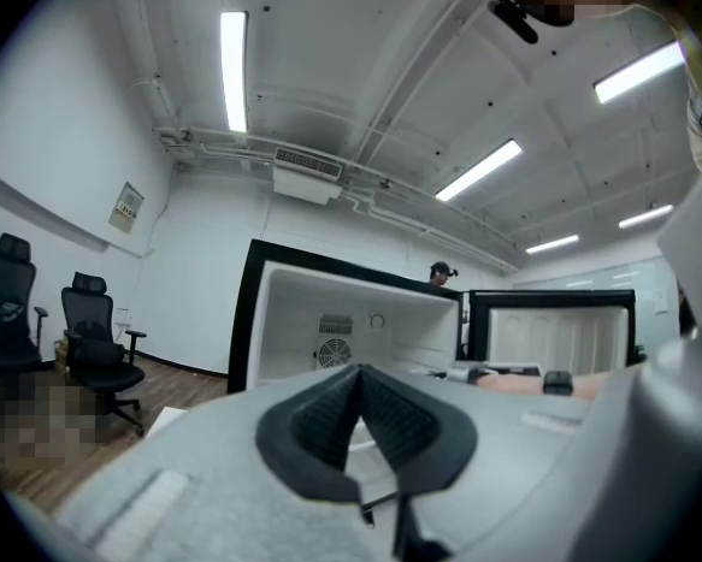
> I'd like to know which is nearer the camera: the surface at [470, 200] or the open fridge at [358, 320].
open fridge at [358, 320]
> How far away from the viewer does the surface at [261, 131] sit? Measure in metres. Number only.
1.954
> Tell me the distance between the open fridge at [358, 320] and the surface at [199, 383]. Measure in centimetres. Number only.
281.0
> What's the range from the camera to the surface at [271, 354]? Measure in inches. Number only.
14.5
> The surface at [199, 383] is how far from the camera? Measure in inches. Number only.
73.0
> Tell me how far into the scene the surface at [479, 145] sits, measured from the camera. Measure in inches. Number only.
73.4
